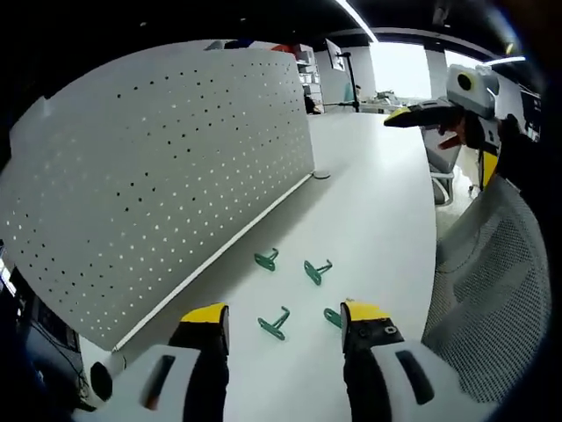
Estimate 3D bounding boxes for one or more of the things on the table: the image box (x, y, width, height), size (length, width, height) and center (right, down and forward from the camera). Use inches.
green plastic hook: [257, 306, 33, 35], [1.8, 1.3, 0.8], [-0.4, 5.6, 8.3] in
green plastic hook: [304, 259, 29, 27], [1.7, 1.4, 0.9], [2.0, 3.4, 10.6] in
green plastic hook: [254, 248, 25, 24], [1.6, 1.3, 0.8], [-0.7, 3.2, 11.8] in

